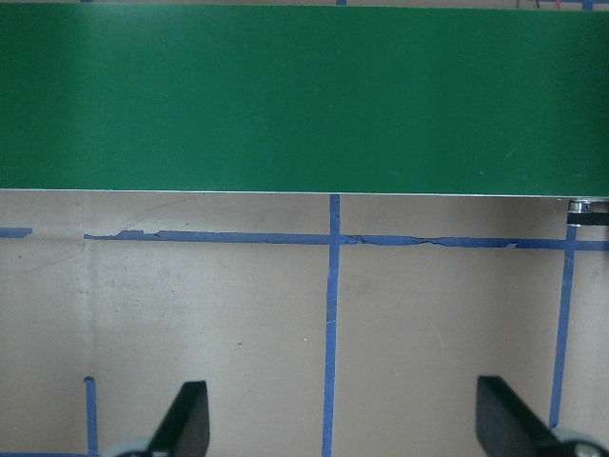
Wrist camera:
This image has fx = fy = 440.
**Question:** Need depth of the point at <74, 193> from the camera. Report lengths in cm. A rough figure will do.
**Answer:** roughly 43 cm

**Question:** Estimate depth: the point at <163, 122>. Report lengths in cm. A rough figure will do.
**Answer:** roughly 36 cm

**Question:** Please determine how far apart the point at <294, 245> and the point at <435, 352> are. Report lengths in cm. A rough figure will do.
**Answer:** roughly 18 cm

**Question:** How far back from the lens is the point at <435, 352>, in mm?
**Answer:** roughly 455 mm

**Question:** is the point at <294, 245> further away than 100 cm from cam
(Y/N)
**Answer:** N

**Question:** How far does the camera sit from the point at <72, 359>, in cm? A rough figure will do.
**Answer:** roughly 45 cm

